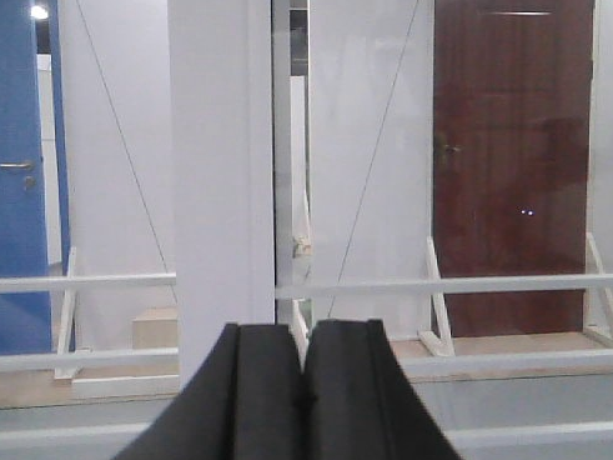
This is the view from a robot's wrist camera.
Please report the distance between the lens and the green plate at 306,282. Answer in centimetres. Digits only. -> Not in this picture.
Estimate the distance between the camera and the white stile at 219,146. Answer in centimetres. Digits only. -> 47.2
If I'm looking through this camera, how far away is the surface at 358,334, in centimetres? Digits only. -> 10.5
